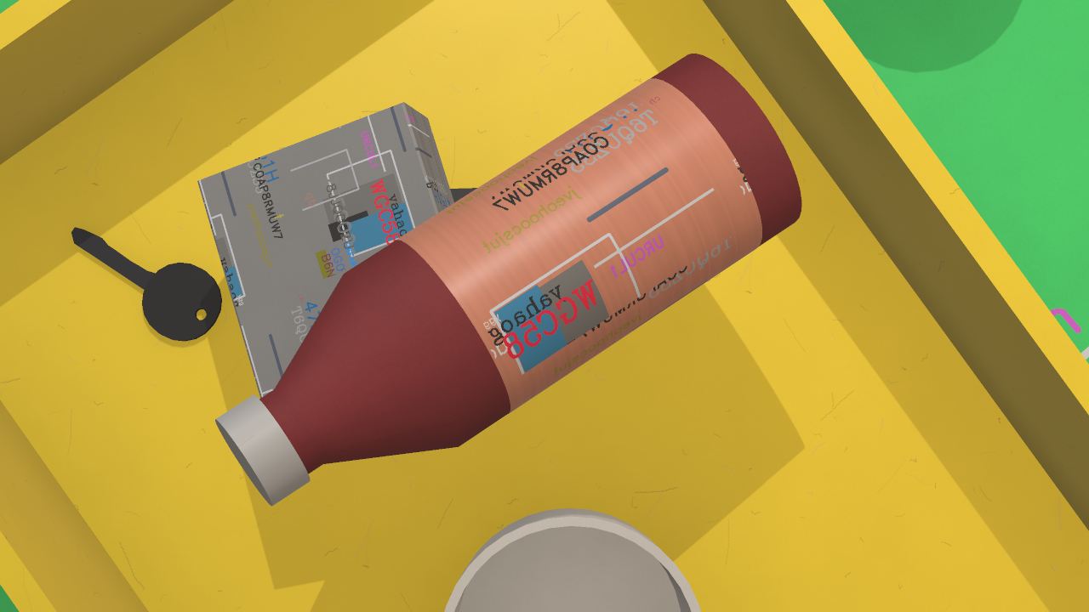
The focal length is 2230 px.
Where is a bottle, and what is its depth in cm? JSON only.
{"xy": [525, 279], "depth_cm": 63.2}
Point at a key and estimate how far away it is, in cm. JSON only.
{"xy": [163, 290], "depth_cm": 77.6}
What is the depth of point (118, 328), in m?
0.778
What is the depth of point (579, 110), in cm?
78.3
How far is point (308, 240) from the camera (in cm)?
70.5
